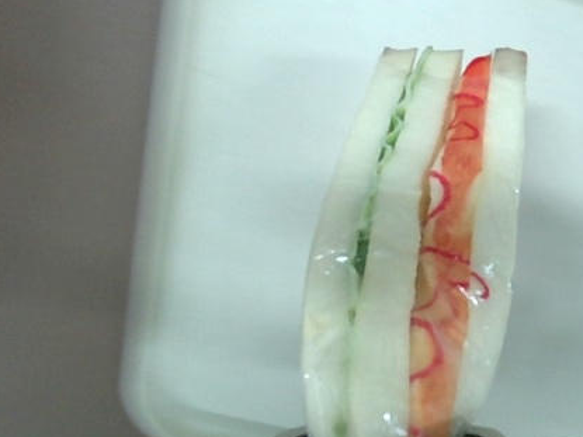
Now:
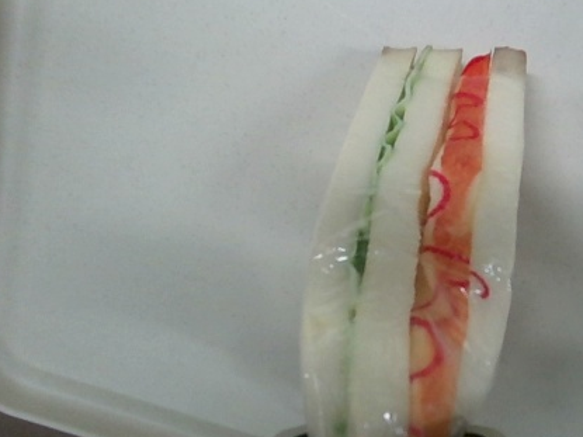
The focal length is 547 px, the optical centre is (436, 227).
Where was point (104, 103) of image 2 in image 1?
[273, 182]
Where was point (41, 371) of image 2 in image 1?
[211, 409]
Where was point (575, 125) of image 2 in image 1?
out of view
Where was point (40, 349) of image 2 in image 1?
[210, 390]
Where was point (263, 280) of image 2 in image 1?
hidden
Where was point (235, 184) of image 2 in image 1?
hidden
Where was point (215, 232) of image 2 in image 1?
hidden
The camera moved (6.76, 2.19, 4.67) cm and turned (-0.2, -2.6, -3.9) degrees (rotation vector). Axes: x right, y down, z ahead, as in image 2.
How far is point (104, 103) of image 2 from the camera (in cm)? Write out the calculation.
Match in image 1: (273, 182)
Lens distortion: small
With the camera's turn undone = (273, 182) rotated by (0.2, 2.6, 3.9) degrees = (303, 171)
Parallax in x = 303 − 104 = 199 px
Pixels from centre = 303 − 436 = -133 px
Depth = (focal length × move right − pixels from centre × move ahead) ÷ parallax = (547 × 6.76 − (-133) × 4.67) ÷ 199 = (3697.72 − (-621.11)) ÷ 199 = 4318.83 ÷ 199 = 21.7 cm
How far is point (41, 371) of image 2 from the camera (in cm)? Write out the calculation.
Match in image 1: (211, 409)
Lens distortion: small
With the camera's turn undone = (211, 409) rotated by (0.2, 2.6, 3.9) degrees = (228, 389)
Parallax in x = 228 − 41 = 187 px
Pixels from centre = 228 − 436 = -208 px
Depth = (focal length × move right − pixels from centre × move ahead) ÷ parallax = (547 × 6.76 − (-208) × 4.67) ÷ 187 = (3697.72 − (-971.36)) ÷ 187 = 4669.08 ÷ 187 = 25.0 cm
